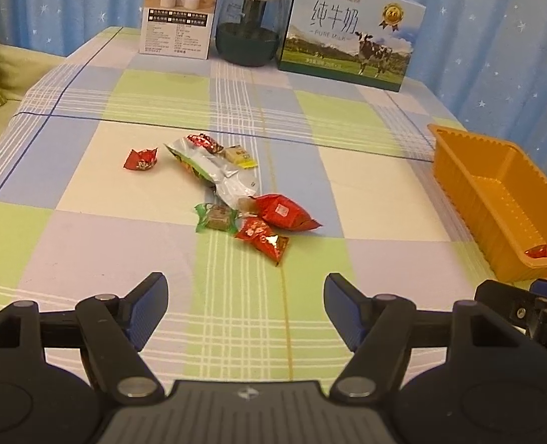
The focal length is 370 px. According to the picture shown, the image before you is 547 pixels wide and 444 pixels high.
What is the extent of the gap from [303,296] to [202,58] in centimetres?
52.0

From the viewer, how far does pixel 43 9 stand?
932mm

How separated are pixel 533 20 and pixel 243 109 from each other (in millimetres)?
839

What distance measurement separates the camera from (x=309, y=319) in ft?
0.993

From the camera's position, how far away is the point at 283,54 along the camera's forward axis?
2.175 ft

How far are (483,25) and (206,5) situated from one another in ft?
2.305

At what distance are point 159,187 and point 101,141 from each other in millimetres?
110

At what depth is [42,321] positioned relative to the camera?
0.080 meters

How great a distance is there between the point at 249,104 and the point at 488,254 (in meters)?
0.394

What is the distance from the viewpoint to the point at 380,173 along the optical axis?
0.491 meters

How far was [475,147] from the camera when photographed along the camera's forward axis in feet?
1.712

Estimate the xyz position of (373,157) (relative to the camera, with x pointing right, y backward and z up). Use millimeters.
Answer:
(143, -516, 90)

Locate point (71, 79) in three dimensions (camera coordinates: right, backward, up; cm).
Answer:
(-31.6, -49.6, 22.0)

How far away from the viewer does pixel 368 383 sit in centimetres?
6.4

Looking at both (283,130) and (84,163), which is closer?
(84,163)

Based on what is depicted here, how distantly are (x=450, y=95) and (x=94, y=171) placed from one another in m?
0.917

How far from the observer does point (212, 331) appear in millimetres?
274

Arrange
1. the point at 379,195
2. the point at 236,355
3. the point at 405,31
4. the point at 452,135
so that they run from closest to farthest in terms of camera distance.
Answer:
1. the point at 236,355
2. the point at 379,195
3. the point at 452,135
4. the point at 405,31

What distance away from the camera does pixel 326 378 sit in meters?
0.265

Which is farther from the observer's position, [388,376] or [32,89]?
[32,89]

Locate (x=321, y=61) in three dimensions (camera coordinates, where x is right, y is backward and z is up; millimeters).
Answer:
(97, -681, 309)

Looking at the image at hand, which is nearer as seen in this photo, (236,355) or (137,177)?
(236,355)

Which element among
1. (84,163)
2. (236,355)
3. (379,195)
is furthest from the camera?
(379,195)
